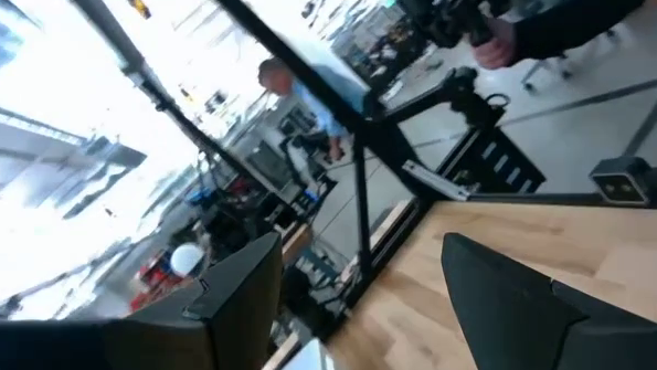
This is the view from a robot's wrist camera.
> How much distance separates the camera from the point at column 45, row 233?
The point at column 45, row 233 is at a depth of 410.7 centimeters.
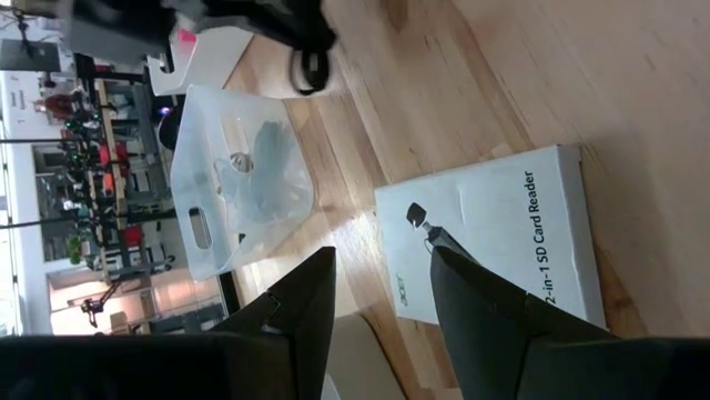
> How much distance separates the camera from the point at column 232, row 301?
The point at column 232, row 301 is at a depth of 55.0 centimeters.
